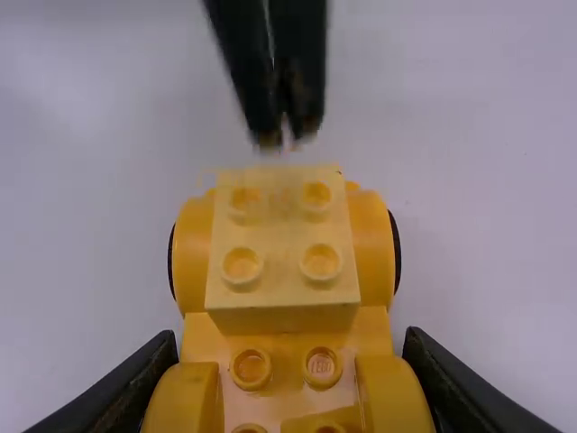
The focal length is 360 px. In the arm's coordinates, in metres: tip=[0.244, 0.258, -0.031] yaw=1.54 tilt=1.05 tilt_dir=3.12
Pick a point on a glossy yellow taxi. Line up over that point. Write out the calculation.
Glossy yellow taxi: at (281, 362)
Going straight down, the gripper lands at: (292, 350)
Gap right in the picture ≈ -0.002 m
Gap up in the picture ≈ -0.006 m
Picture right, in the arm's axes = (cos(yaw), sin(yaw)) = (cos(1.54), sin(1.54)) = (0.031, 1.000)
Picture up, in the arm's axes = (-sin(yaw), cos(yaw)) = (-1.000, 0.031)
Move = gap right × picture right + gap up × picture up = -0.002 × (0.031, 1.000) + (-0.006) × (-1.000, 0.031) = (0.006, -0.002) m
Target = tip + move = (0.244, 0.258) + (0.006, -0.002) = (0.250, 0.256) m
Distance to move = √(0.006² + (-0.002)²) = 0.006 m
Lined up before the move (within 0.02 m)? 0.006 < 0.02, so yes
